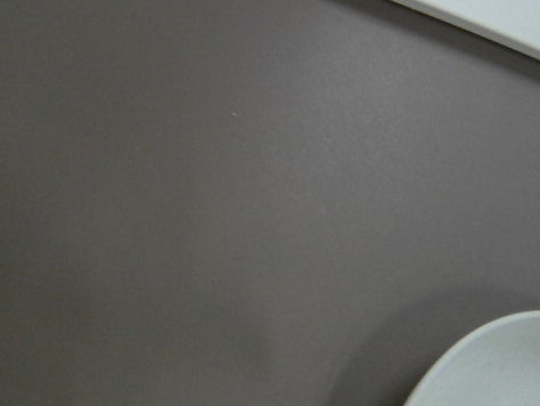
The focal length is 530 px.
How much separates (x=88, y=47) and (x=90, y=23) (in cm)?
1.4

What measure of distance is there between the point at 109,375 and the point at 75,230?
0.063m

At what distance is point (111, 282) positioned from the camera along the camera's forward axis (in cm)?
22.7

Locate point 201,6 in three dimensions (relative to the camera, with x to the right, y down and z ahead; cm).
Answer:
(-3.7, -10.6, 28.6)

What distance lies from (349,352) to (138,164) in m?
0.131

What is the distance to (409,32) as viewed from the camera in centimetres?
31.8

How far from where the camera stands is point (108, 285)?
0.226m

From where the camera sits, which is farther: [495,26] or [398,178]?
[495,26]

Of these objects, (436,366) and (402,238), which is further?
(402,238)

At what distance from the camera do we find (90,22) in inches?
10.51

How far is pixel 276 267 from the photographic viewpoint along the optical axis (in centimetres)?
24.9

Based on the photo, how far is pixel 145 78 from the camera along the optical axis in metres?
0.264

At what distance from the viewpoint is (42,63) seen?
0.832 ft

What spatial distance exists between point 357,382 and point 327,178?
10.0cm

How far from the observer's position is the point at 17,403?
20.3 cm

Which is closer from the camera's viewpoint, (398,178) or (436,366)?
(436,366)

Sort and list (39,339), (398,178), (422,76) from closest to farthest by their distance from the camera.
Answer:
(39,339) → (398,178) → (422,76)

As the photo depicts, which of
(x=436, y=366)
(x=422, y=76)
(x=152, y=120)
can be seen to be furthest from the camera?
(x=422, y=76)

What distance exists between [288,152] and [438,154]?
89 mm

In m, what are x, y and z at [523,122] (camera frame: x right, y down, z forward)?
(0.156, -0.049, 0.322)

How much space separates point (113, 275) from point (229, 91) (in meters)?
0.110

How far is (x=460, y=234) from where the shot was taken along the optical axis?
0.932 feet

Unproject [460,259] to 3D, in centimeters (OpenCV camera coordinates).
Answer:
(10.1, 3.0, 27.9)
